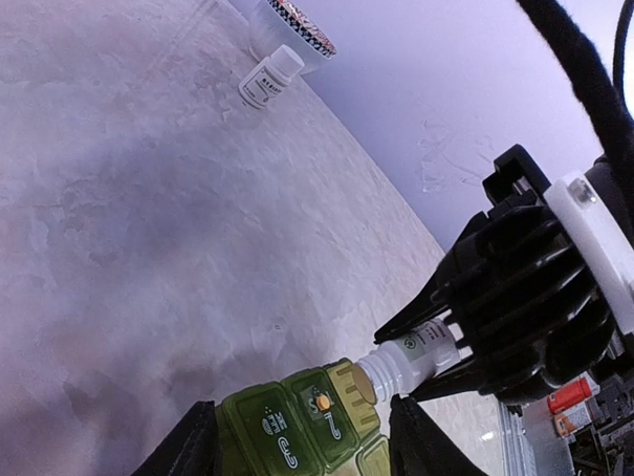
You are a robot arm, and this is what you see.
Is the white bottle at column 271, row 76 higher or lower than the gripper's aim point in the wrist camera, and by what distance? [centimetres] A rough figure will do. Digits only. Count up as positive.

+8

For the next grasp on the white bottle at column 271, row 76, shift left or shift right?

left

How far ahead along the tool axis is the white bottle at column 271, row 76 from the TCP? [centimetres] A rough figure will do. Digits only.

28

